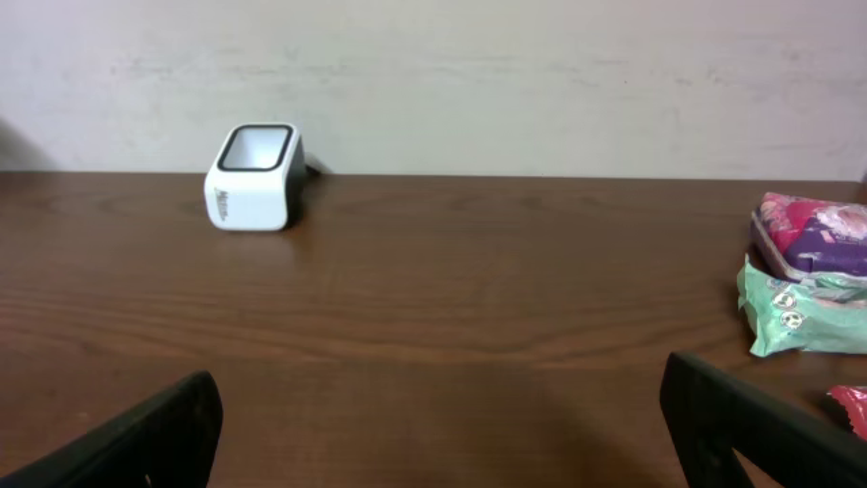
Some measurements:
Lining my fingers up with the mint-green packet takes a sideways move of 27 centimetres right.
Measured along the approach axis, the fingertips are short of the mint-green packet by 19 centimetres.
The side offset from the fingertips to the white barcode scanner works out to 19 centimetres left.
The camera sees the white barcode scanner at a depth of 46 centimetres.
